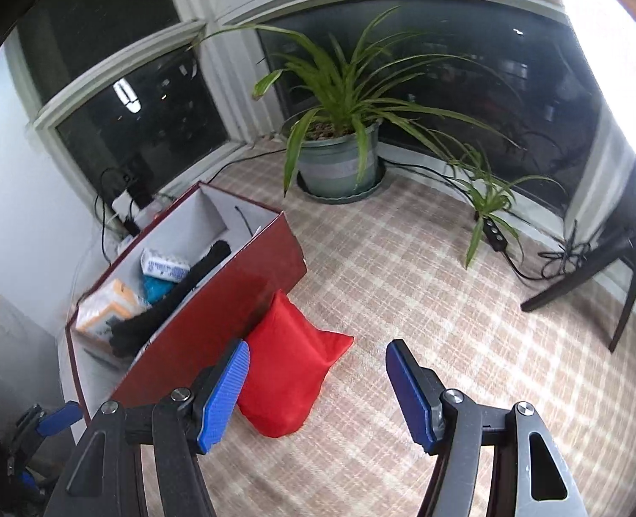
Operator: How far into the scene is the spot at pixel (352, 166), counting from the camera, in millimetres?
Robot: 348 millimetres
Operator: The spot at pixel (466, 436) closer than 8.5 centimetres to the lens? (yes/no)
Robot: yes
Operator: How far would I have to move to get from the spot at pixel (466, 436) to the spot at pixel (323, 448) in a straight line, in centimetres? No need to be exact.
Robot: 20 centimetres
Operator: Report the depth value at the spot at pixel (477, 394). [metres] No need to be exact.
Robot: 0.19 metres
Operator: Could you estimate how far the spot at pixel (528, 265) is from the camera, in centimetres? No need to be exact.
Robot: 26 centimetres
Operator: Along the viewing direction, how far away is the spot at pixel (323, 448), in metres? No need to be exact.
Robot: 0.20 metres
